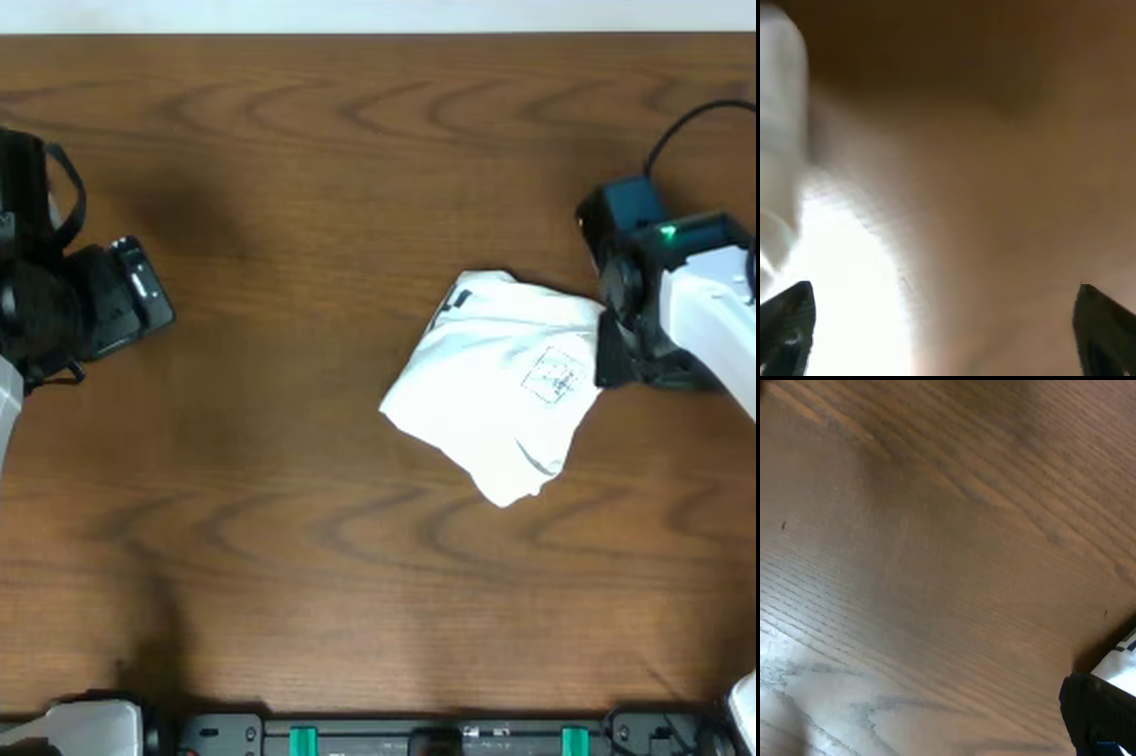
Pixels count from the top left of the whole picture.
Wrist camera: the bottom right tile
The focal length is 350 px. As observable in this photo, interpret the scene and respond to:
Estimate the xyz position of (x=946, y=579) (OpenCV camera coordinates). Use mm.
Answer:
(-2, 11, 317)

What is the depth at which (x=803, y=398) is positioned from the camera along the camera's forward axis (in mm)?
265

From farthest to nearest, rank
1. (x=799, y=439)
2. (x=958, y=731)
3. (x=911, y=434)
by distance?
(x=958, y=731)
(x=911, y=434)
(x=799, y=439)

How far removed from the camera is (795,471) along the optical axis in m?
0.27

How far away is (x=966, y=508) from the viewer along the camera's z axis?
31.4 centimetres

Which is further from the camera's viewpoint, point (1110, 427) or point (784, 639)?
point (1110, 427)

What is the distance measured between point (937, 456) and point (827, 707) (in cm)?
24.6

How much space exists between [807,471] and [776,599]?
112 millimetres

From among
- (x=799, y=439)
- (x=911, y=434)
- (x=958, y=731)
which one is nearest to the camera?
(x=799, y=439)

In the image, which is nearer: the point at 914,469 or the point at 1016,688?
the point at 914,469

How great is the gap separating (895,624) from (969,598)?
7.2 centimetres

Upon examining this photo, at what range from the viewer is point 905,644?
1.030 ft

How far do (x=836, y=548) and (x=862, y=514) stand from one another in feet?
0.12

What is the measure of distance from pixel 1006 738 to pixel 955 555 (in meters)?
0.19

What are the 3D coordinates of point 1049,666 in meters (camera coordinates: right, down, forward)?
(0.099, 0.098, 0.357)

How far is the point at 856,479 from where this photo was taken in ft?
0.93

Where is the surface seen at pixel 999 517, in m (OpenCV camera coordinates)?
(0.046, -0.046, 0.323)

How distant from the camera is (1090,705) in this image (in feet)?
0.29

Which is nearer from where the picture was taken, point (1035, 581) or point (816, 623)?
point (816, 623)

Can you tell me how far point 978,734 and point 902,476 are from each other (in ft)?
0.84

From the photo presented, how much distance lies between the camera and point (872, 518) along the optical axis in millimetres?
292

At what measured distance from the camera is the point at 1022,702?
1.160ft

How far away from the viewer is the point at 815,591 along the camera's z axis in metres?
0.29
